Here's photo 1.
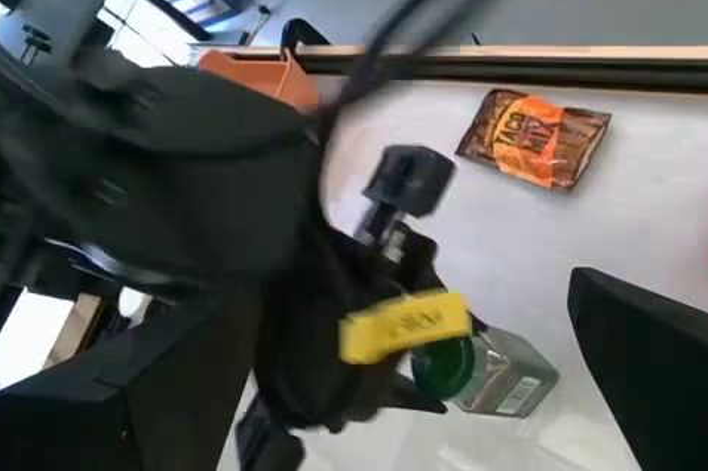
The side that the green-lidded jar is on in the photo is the right.
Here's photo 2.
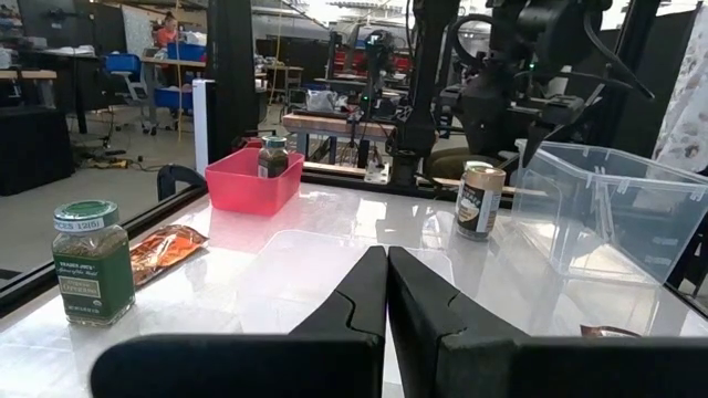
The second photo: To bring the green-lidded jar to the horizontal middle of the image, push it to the right.
